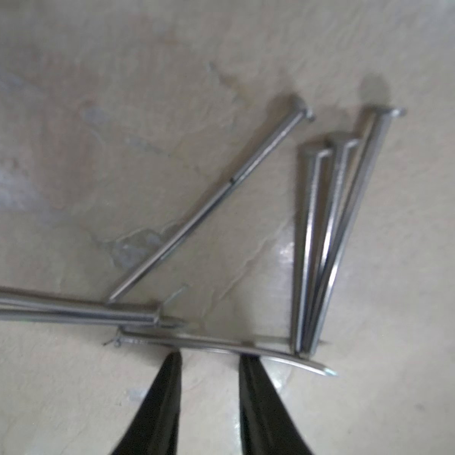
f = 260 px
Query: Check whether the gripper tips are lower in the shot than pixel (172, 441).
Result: No.
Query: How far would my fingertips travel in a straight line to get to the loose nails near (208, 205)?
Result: 6.4 cm.
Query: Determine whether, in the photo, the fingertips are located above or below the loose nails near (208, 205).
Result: Below.
